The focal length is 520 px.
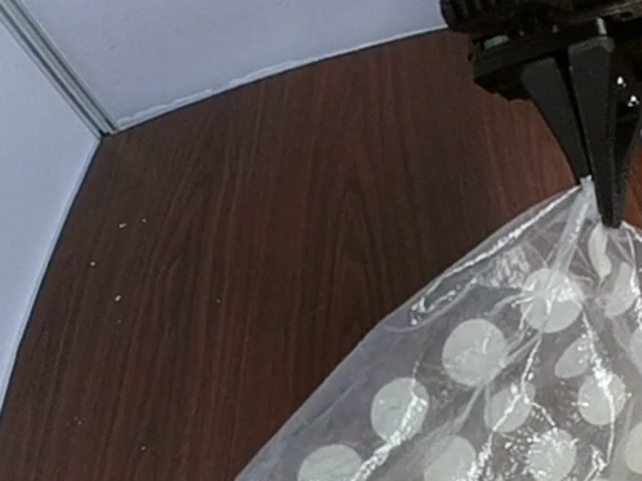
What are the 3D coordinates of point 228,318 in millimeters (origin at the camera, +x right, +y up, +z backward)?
(-82, -69, -449)

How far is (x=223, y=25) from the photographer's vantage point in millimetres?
688

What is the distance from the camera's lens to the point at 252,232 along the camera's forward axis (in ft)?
1.651

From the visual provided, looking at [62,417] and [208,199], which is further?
[208,199]

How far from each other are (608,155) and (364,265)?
0.846ft

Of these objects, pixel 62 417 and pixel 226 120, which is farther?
pixel 226 120

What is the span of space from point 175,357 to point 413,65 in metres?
0.412

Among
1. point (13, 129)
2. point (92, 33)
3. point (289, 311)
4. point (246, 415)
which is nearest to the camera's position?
point (246, 415)

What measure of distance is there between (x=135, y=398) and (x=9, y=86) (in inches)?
20.11

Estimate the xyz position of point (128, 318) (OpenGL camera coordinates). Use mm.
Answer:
(-197, -78, -498)

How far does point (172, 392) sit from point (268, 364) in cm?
9.4

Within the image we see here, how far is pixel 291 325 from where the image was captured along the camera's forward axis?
0.419 meters

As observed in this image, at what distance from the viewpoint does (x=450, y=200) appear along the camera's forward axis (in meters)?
0.437

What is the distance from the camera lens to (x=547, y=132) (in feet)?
1.450

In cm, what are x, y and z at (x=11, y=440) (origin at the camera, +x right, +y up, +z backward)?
(-33.8, -20.9, -46.2)

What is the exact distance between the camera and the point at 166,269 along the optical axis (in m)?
0.520

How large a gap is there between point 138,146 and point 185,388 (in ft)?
1.352

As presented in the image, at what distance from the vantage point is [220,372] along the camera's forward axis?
41.6cm

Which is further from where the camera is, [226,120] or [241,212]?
[226,120]

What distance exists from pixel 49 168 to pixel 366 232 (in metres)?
0.524

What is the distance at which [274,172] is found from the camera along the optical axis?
0.546 metres

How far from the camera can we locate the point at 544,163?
42.2cm

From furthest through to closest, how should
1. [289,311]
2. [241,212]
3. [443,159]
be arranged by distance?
[241,212] > [443,159] > [289,311]
